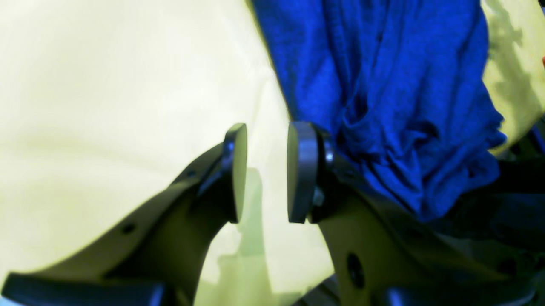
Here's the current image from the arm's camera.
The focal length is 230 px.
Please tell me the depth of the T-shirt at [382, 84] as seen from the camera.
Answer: Maybe 205 mm.
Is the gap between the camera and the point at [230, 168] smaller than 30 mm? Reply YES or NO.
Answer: NO
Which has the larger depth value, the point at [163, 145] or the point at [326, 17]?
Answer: The point at [326, 17] is more distant.
